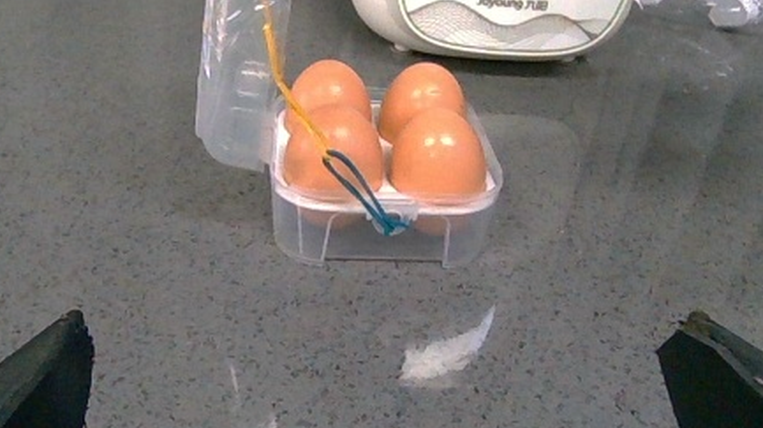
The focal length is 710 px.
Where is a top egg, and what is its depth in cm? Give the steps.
Position in the image: (423, 87)
Edges: (380, 111), (458, 81)
Size in pixels = sqrt((458 - 380)^2 + (111 - 81)^2) = 84 px
Actual size ≈ 4.0 cm
Depth = focal length * actual size / size in pixels = 710 * 4.0 / 84 = 33.8 cm
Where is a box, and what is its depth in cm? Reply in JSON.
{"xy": [238, 122], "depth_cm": 27.7}
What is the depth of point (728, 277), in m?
0.314
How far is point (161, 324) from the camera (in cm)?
27.1
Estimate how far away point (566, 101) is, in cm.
46.5
